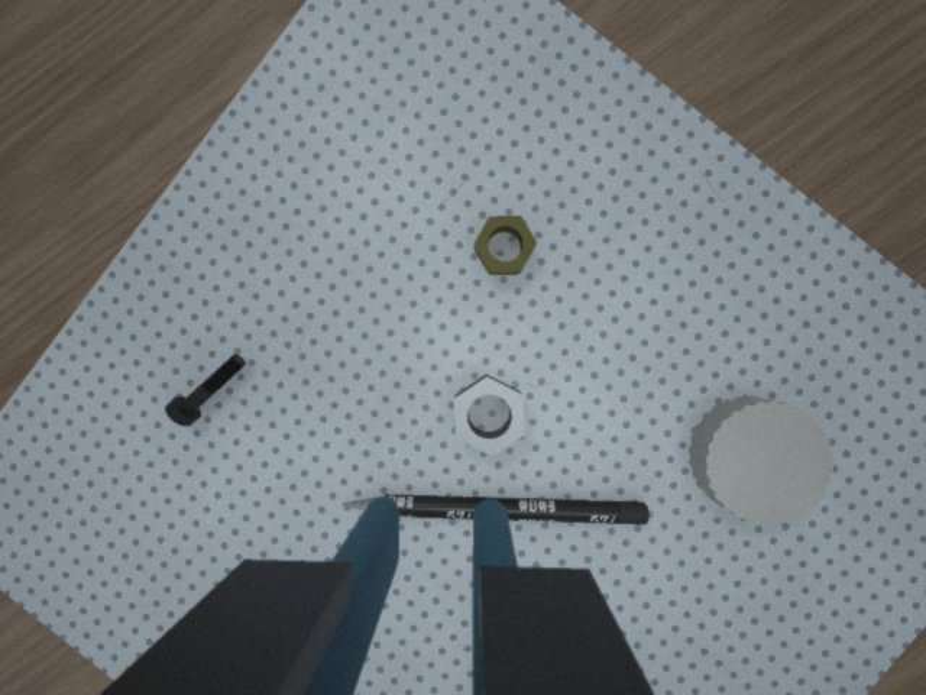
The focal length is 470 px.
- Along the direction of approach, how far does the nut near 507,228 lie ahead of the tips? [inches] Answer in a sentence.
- Along the gripper's pointing direction, the nut near 507,228 lies ahead of the fingertips by 3.2 inches.
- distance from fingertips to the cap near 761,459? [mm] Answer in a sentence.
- The Euclidean distance from the gripper fingertips to the cap near 761,459 is 161 millimetres.
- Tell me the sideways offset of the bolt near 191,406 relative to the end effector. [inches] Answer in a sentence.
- Measured sideways from the fingers, the position of the bolt near 191,406 is 4.9 inches to the left.
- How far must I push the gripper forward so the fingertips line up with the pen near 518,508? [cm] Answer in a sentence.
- To be level with the pen near 518,508, the gripper must still advance 8.4 centimetres.
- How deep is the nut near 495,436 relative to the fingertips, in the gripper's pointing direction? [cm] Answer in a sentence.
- In the gripper's forward direction, the gap from the tips to the nut near 495,436 measures 8.0 centimetres.
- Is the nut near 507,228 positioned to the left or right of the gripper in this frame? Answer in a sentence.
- Relative to the end effector, the nut near 507,228 falls on the right.
